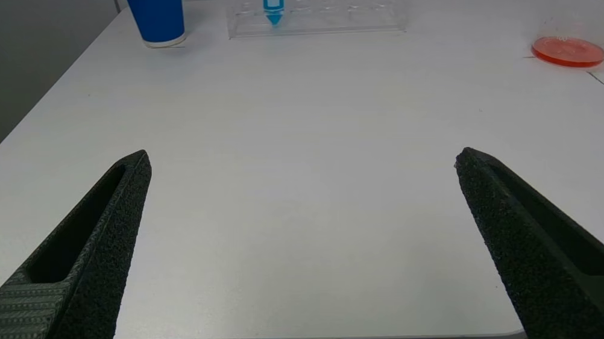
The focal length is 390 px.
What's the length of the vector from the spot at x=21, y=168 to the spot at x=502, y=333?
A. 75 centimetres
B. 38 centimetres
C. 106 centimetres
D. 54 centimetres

B. 38 centimetres

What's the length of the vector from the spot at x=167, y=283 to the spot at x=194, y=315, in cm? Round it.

3 centimetres

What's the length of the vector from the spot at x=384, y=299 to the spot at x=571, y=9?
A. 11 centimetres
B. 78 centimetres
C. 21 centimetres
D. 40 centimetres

D. 40 centimetres

